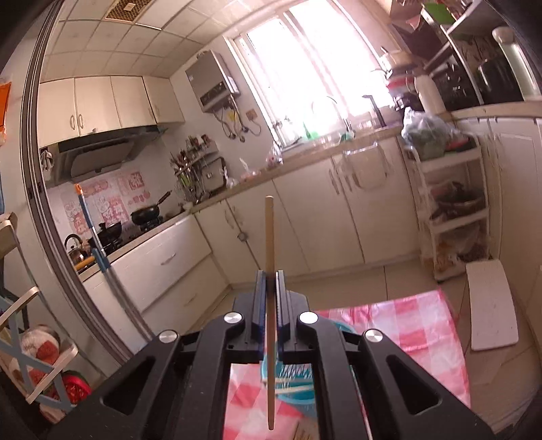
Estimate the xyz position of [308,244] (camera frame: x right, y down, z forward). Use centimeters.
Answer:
(23.5, 11.0, 128.9)

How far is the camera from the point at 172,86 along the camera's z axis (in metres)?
1.75

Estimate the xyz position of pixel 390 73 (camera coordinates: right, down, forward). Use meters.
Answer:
(0.771, -0.992, 0.902)

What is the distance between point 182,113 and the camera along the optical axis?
183.0 centimetres

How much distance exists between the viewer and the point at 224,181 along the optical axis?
1810 millimetres

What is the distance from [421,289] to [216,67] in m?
2.16

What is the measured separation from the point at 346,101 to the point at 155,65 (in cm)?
184.9

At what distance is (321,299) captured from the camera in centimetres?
118.0

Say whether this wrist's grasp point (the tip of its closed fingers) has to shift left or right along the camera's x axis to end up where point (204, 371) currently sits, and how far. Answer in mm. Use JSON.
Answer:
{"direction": "left", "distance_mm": 22}

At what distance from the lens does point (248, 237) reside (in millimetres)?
1435

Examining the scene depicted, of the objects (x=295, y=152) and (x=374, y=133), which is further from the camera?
(x=295, y=152)

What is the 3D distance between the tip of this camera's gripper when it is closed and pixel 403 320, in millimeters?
385

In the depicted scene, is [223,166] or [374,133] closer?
[374,133]

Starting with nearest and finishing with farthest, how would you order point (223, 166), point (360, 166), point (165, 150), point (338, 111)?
point (360, 166) → point (338, 111) → point (223, 166) → point (165, 150)

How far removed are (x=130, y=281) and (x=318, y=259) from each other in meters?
1.17

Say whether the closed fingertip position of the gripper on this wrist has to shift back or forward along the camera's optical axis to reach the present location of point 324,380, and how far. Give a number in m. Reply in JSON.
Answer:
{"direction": "back", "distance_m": 0.079}

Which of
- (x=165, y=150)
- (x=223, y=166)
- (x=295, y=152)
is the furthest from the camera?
(x=165, y=150)

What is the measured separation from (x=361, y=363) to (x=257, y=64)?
2086 millimetres

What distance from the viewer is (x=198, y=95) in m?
1.53

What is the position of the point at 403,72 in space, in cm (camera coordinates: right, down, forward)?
(82.2, -95.9, 82.0)

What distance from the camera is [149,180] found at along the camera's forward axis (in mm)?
1835

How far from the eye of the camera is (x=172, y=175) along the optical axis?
6.536 feet

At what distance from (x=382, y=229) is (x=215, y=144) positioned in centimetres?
160.8

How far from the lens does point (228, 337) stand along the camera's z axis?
7.1 cm

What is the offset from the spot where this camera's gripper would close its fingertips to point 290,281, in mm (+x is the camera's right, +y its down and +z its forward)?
(139, 358, 1342)

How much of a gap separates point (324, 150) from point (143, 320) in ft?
3.71
